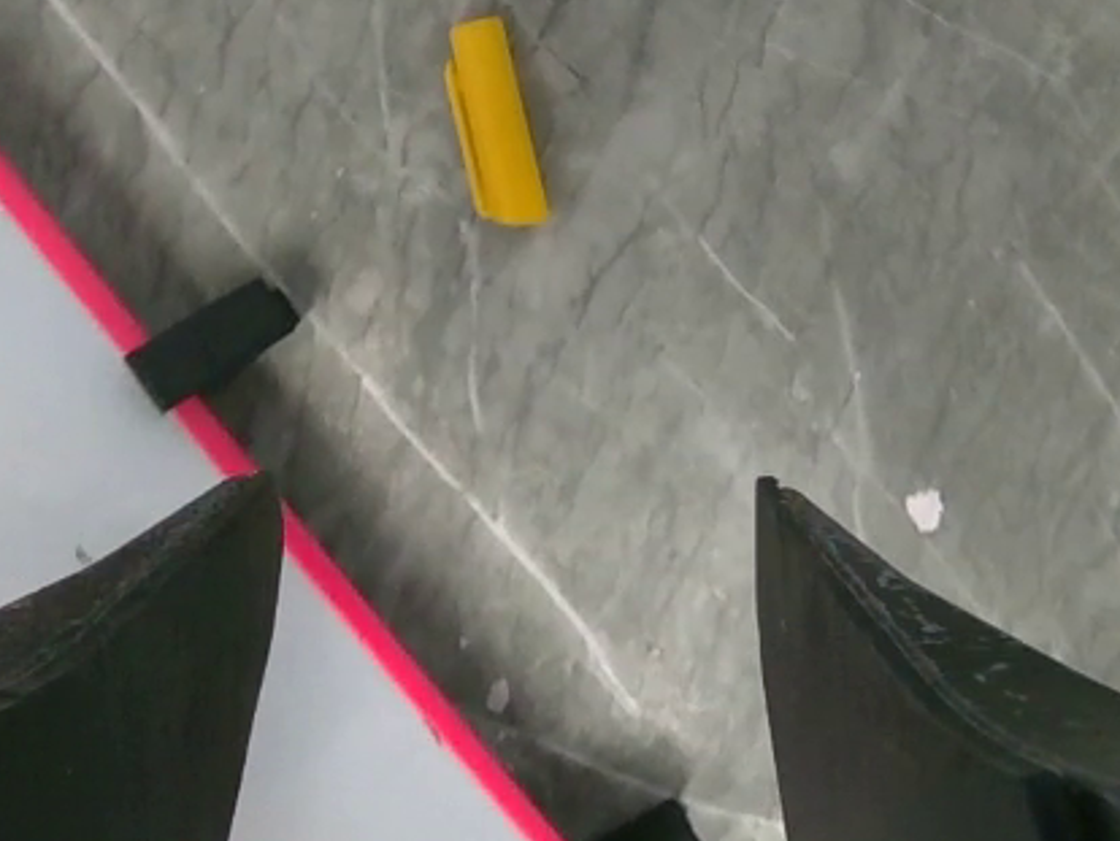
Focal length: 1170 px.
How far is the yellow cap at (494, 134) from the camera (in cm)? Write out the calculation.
Actual size: about 4.1 cm
Endpoints: (468, 19), (516, 225)
Size in the image = sqrt((516 - 468)^2 + (225 - 19)^2) = 212 px
Depth = focal length * actual size / size in the image = 1170 * 4.1 / 212 = 22.6 cm
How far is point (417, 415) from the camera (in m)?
0.257
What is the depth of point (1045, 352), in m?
0.256
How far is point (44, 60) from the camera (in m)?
0.239
